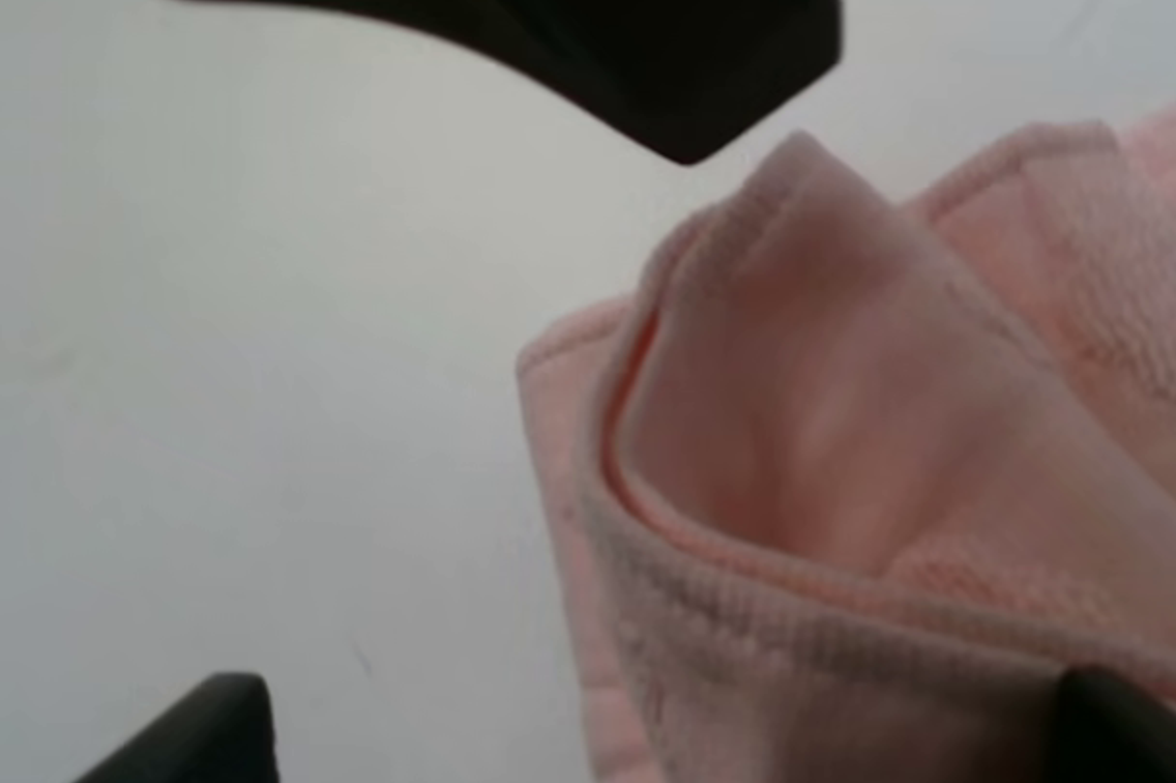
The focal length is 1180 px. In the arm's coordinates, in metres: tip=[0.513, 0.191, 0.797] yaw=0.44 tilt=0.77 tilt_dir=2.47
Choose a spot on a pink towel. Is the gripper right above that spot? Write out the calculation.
Pink towel: pixel (882, 466)
Spot straight below the gripper: (797, 715)
Error right in the image ≈ 0.019 m
Error up in the image ≈ 0.031 m
Image right, in the arm's axes = (cos(yaw), sin(yaw)) = (cos(0.44), sin(0.44)) = (0.905, 0.426)
Image up, in the arm's axes = (-sin(yaw), cos(yaw)) = (-0.426, 0.905)
Move = error right · image right + error up · image up = 0.019 · (0.905, 0.426) + 0.031 · (-0.426, 0.905) = (0.004, 0.036) m
Target = tip + move = (0.513, 0.191) + (0.004, 0.036) = (0.517, 0.227) m
Length of the move = √(0.004² + 0.036²) = 0.036 m
Lined up (within 0.02 m)? 0.036 ≥ 0.02, so no
